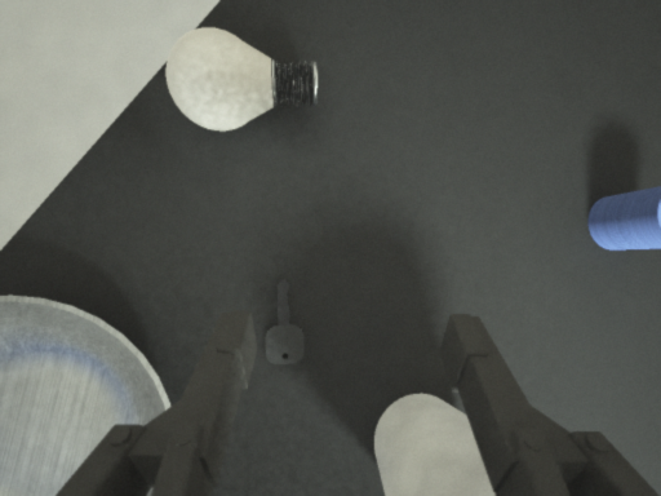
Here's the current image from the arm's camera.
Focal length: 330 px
Determine the axial distance between the fingertips and the bowl at pixel (63, 392).
Answer: Roughly 0.034 metres.
Estimate the straight-line distance from the gripper tips to the cylinder at pixel (628, 220).
Answer: Roughly 0.221 metres.
how far from the bulb at pixel (231, 79) are the gripper tips right now
Answer: Roughly 0.142 metres.
Horizontal alignment with the point at (177, 251) requires moving which way, left or right?
Answer: Left.
